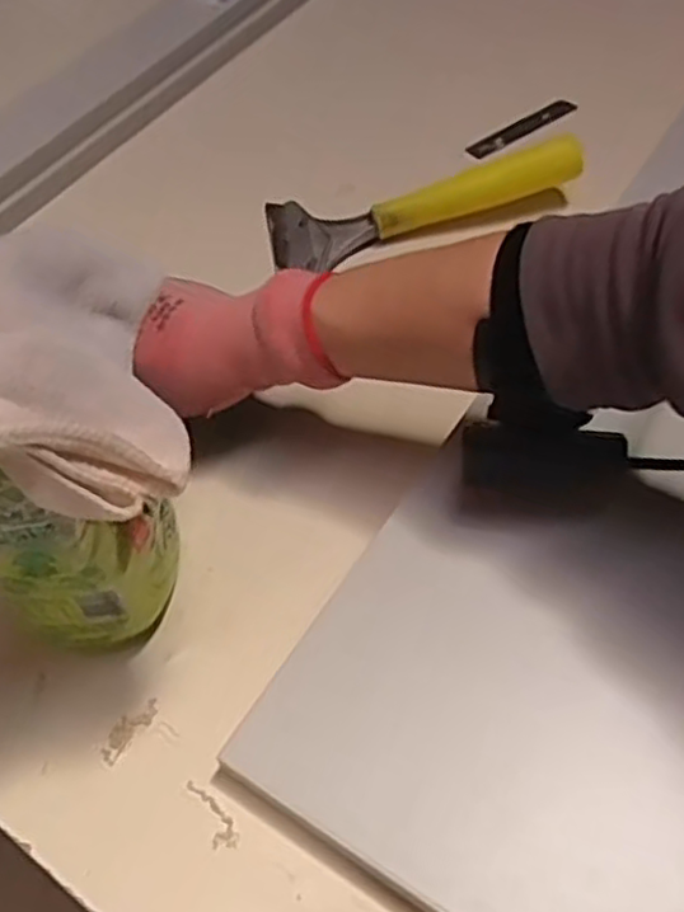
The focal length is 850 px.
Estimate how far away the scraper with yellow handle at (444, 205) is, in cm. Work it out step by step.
Opposite edges: (269, 245), (583, 170)
True span ≈ 21.4 cm
Apparent span = √((583 − 269)² + (245 − 170)²) = 323 px
Depth = focal length × true span / apparent span = 850 × 21.4 / 323 = 56.3 cm
